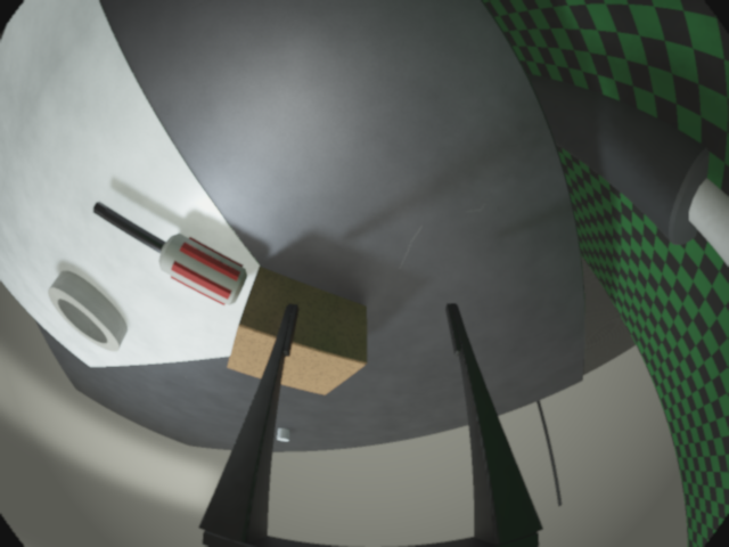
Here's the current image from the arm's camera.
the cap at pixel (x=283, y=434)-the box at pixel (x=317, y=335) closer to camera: The box.
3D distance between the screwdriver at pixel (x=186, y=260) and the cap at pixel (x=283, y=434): 44 cm.
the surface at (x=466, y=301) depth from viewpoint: 17 cm.
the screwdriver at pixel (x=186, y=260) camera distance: 12 cm.
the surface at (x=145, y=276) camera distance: 16 cm.
